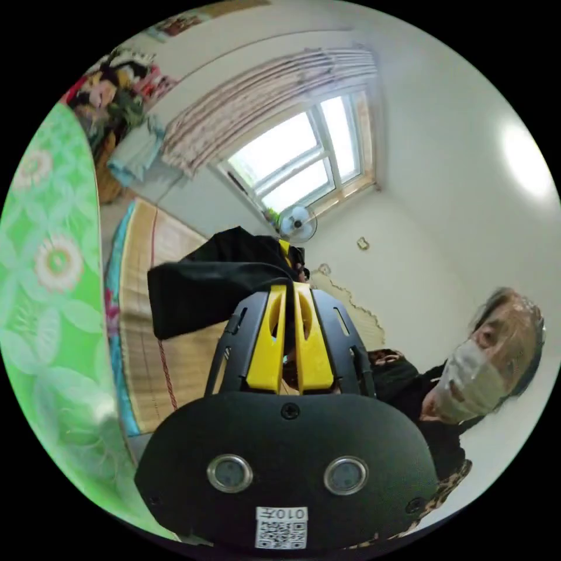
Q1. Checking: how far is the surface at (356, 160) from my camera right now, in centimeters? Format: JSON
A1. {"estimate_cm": 267.9}

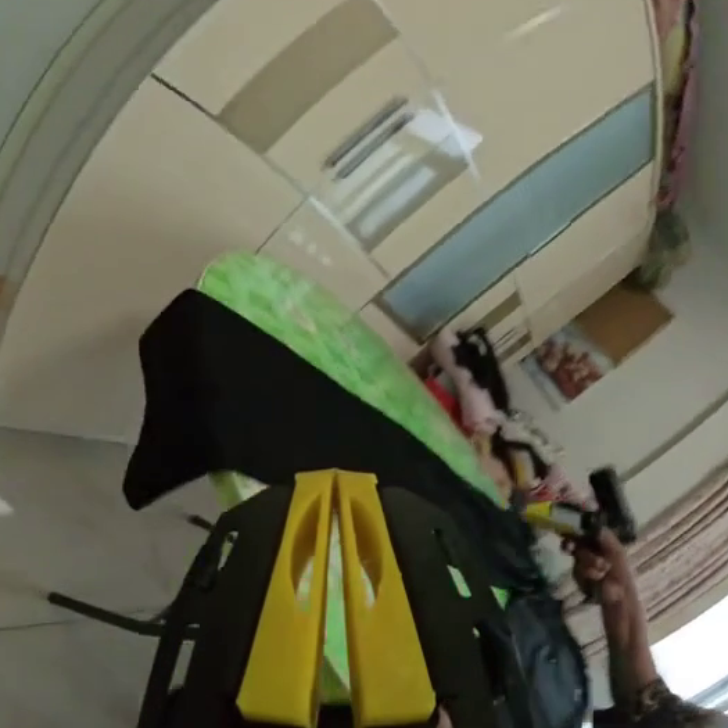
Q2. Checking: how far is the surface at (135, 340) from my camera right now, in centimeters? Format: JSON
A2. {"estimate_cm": 110.0}

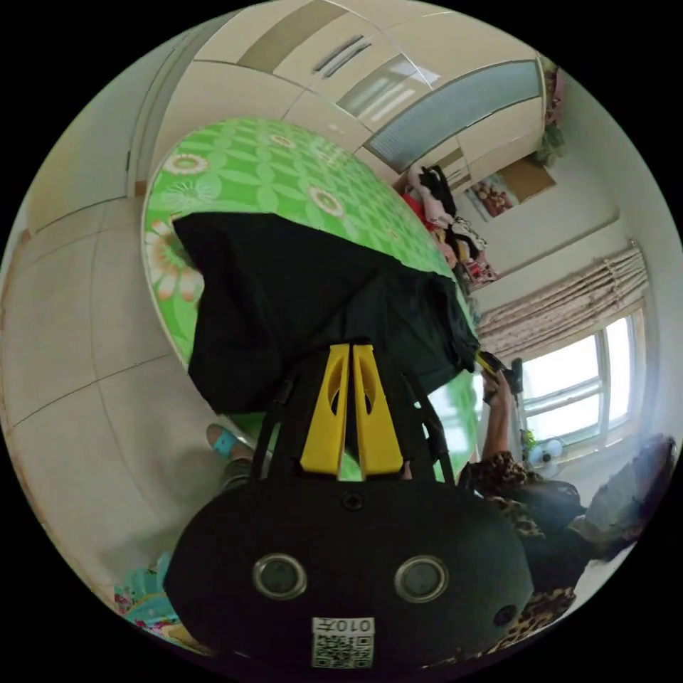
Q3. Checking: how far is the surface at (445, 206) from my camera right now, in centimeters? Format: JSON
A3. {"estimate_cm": 124.7}

